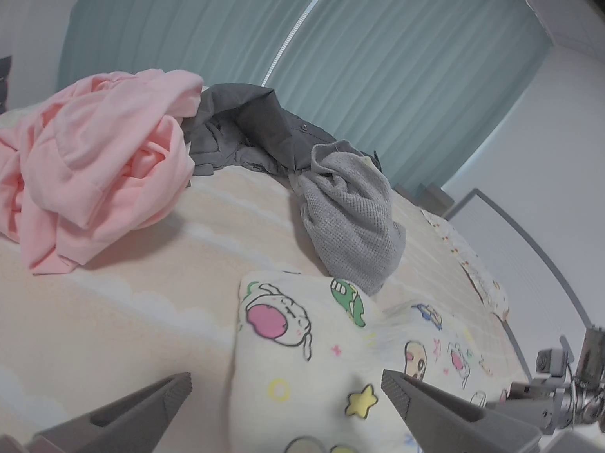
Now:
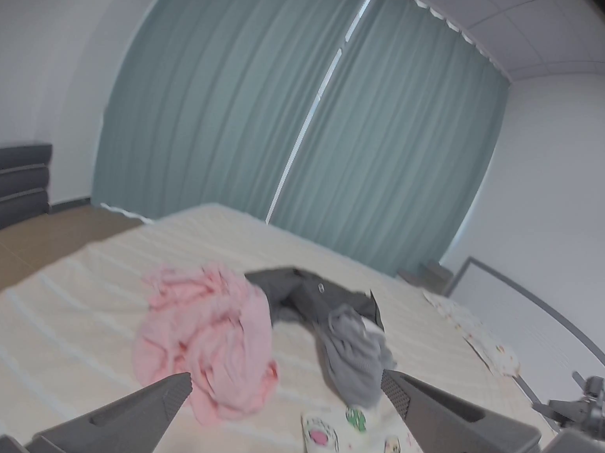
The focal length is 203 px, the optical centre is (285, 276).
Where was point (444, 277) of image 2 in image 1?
[445, 202]
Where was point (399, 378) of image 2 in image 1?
on the gripper
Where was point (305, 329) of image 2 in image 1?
[276, 181]
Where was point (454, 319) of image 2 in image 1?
[452, 243]
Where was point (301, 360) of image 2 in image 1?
[261, 209]
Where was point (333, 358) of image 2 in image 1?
[313, 199]
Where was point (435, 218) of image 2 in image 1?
[446, 138]
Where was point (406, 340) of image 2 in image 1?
[407, 239]
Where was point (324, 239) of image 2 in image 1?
hidden
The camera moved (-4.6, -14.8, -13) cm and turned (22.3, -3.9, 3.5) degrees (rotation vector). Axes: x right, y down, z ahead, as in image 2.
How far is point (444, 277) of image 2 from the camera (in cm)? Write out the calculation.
Same point in image 1: (445, 202)
Lens distortion: too large to triangulate
Depth by eye: about 151.8 cm
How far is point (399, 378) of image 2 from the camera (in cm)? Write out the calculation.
Same point in image 1: it moves with the camera, so can't triangulate
Depth by eye: about 7.9 cm
